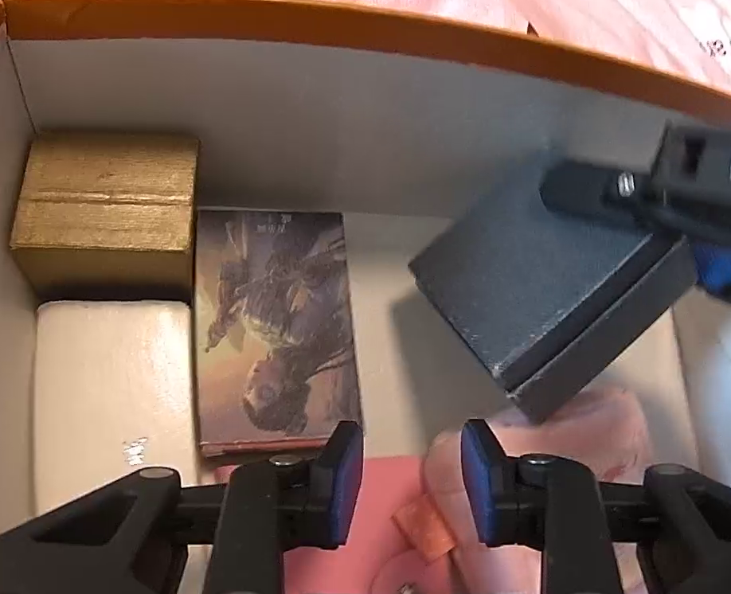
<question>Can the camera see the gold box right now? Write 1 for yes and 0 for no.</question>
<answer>1</answer>
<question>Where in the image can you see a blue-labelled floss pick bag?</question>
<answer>no blue-labelled floss pick bag in view</answer>
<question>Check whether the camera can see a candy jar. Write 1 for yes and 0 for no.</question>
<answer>0</answer>
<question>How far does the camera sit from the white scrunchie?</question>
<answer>no white scrunchie in this image</answer>
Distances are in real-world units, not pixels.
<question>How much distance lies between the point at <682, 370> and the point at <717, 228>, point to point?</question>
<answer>6.9in</answer>
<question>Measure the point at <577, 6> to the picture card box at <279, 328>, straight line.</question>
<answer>13.0in</answer>
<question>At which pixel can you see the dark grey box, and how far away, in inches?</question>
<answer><542, 288>, 6.7in</answer>
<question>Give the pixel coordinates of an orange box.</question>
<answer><271, 17></answer>
